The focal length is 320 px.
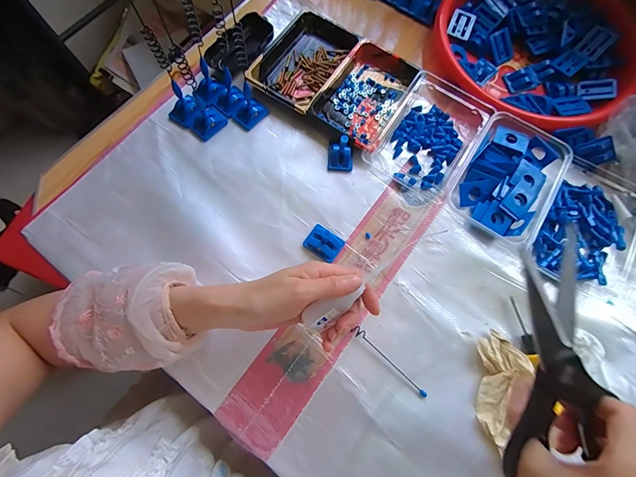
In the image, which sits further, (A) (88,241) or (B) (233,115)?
(B) (233,115)

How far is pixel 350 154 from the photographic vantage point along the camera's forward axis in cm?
43.2

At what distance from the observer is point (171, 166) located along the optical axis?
1.379ft

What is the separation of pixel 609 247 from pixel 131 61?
1.31 m

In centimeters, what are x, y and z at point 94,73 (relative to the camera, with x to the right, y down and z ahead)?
(-71.8, -53.3, 100.9)

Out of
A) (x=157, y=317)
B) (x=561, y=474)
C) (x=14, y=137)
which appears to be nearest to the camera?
(x=561, y=474)

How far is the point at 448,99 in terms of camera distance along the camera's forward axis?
1.547 ft

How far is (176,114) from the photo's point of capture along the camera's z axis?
1.451ft

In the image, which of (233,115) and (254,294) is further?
(233,115)

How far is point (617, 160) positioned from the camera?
17.25 inches

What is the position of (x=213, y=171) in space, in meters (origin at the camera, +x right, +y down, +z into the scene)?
(-0.140, -0.091, 0.425)

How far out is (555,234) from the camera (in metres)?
0.41

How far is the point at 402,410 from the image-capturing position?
1.162 ft

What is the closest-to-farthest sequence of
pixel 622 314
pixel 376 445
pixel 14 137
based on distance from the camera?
pixel 376 445, pixel 622 314, pixel 14 137

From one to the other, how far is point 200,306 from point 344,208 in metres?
0.22

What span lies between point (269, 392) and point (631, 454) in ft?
0.97

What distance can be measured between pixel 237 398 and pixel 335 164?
30.9 cm

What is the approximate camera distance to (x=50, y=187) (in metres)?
0.41

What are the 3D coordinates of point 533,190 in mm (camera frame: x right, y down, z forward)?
(282, -63, 414)

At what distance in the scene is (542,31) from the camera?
48.5 cm

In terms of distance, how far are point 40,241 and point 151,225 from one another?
143 millimetres

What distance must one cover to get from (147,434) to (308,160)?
371 millimetres

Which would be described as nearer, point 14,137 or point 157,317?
point 157,317
